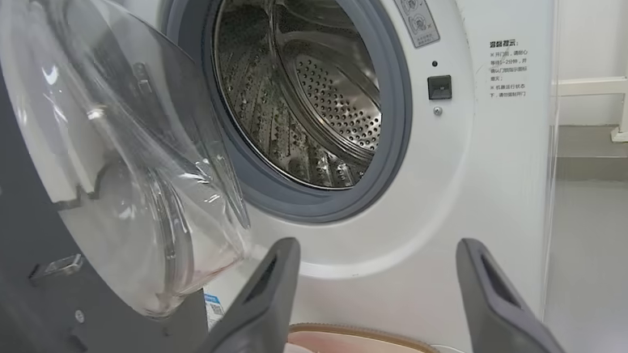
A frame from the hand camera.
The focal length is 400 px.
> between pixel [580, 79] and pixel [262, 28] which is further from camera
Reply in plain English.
It's pixel [580, 79].
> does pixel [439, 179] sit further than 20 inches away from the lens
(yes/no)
No.
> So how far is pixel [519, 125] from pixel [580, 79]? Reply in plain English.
Looks like 34 inches.
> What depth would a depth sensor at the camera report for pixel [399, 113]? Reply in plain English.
Approximately 15 inches.
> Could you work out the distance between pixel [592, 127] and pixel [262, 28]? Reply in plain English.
I get 38 inches.
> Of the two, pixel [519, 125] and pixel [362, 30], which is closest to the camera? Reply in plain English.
The nearer one is pixel [519, 125].
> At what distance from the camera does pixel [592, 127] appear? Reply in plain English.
Approximately 41 inches.
